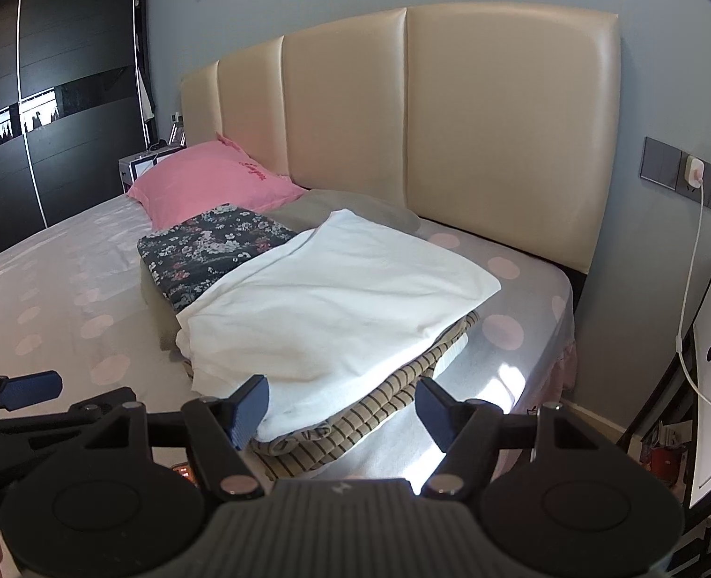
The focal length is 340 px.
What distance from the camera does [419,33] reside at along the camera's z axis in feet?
2.026

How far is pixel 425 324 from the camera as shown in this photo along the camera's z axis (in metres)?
0.348

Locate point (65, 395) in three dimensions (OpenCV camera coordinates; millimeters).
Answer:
(-418, 151, 361)

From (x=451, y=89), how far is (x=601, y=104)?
1.049 feet

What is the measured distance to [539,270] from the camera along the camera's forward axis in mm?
636

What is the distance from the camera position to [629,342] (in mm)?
643

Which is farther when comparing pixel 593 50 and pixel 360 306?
pixel 593 50

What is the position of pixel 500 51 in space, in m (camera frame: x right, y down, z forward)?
(0.286, -0.464, 0.527)

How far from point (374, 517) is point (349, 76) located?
95.1cm

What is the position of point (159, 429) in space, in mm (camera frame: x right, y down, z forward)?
(-53, 38, 79)

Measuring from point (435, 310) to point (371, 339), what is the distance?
0.087m

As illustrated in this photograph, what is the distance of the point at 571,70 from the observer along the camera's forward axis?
1.483ft

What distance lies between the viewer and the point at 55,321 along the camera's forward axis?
520 millimetres

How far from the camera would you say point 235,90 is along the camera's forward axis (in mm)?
1139

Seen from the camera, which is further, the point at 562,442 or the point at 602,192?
the point at 602,192

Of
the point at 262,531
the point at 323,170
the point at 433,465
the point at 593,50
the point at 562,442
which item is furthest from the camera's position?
the point at 323,170

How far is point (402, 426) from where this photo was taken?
0.351 metres

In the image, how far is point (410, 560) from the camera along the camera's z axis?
38mm

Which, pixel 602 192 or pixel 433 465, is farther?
pixel 602 192

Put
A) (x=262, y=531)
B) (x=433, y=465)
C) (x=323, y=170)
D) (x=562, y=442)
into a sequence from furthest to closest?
(x=323, y=170)
(x=433, y=465)
(x=562, y=442)
(x=262, y=531)

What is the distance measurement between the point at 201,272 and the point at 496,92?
0.630 metres

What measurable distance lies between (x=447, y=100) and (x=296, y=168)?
587mm

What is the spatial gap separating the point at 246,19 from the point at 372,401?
1468 millimetres
